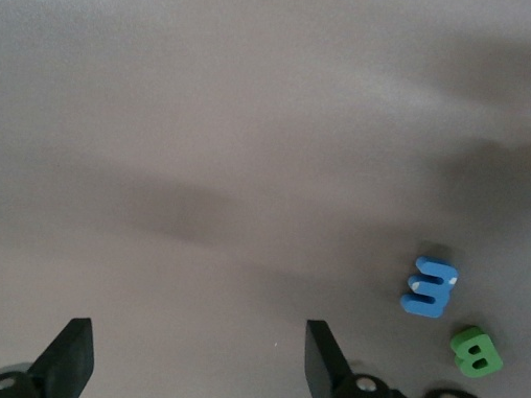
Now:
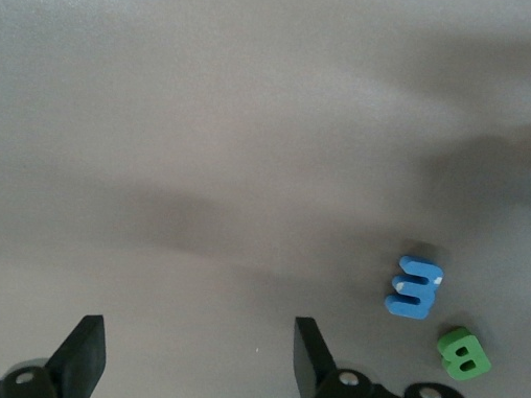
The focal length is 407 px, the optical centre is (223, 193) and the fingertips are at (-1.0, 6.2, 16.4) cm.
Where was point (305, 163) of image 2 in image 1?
[322, 162]
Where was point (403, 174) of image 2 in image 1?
[421, 178]
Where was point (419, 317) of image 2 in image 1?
[434, 315]
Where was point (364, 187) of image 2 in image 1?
[381, 189]
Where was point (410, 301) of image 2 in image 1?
[425, 301]
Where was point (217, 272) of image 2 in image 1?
[226, 265]
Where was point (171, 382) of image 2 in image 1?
[183, 372]
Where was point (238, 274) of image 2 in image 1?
[248, 267]
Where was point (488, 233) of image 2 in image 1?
[503, 236]
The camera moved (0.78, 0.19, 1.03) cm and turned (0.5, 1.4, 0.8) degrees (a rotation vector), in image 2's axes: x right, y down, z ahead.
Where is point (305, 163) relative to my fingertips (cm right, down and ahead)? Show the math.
Match in image 1: (322, 162)
Lens distortion: small
With the camera's turn undone = (322, 162) rotated by (-0.5, -1.4, -0.8) degrees = (311, 164)
Disparity in x = 311 − 305 = 6 px, too small to triangulate
Depth by eye ≈ 22.3 cm
Right of the camera = (x − centre x) × depth ÷ focal length = (305 − 223) × 22.3 ÷ 407 = 4.5 cm
Down from the camera = (y − centre y) × depth ÷ focal length = (163 − 193) × 22.3 ÷ 407 = -1.6 cm
From the fingertips = (right, down, depth) − fingertips = (4.5, -1.6, 22.3) − (-1.0, 6.2, 16.4) = (5.5, -7.8, 5.9) cm
Would closing now pinch that exact spot? no
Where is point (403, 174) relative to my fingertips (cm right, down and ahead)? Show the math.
Match in image 1: (421, 178)
Lens distortion: small
With the camera's turn undone = (421, 178) rotated by (-0.5, -1.4, -0.8) degrees = (409, 179)
Disparity in x = 409 − 403 = 6 px, too small to triangulate
Depth by eye ≈ 22.3 cm
Right of the camera = (x − centre x) × depth ÷ focal length = (403 − 223) × 22.3 ÷ 407 = 9.9 cm
Down from the camera = (y − centre y) × depth ÷ focal length = (174 − 193) × 22.3 ÷ 407 = -1.0 cm
From the fingertips = (right, down, depth) − fingertips = (9.9, -1.0, 22.3) − (-1.0, 6.2, 16.4) = (10.9, -7.2, 5.9) cm
Would closing now pinch that exact spot? no
